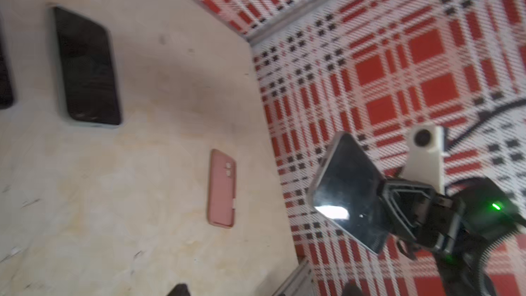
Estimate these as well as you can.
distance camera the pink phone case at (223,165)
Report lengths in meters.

0.537

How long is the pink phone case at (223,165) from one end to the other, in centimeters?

15.2

